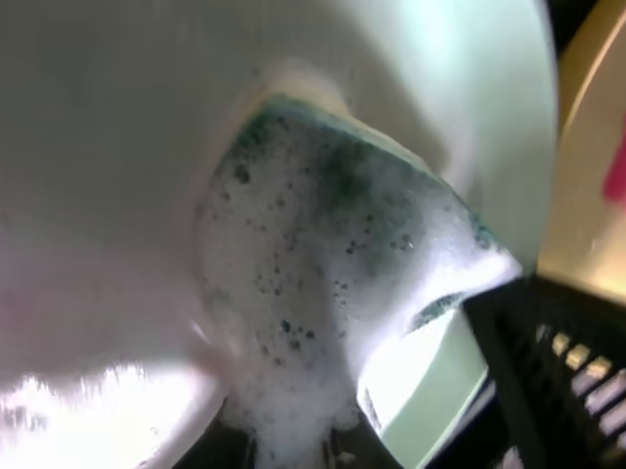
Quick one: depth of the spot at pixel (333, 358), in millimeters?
Around 93 millimeters.

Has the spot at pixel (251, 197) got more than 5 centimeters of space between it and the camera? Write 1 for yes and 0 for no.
1

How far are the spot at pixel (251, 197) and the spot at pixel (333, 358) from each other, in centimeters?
Straight line: 3.9 centimeters.

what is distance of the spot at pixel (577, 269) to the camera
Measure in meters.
It's about 0.165 meters away.

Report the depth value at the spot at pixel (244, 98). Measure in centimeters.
Its depth is about 8.7 centimeters.

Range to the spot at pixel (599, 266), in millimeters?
The camera is 173 millimeters from the spot at pixel (599, 266).

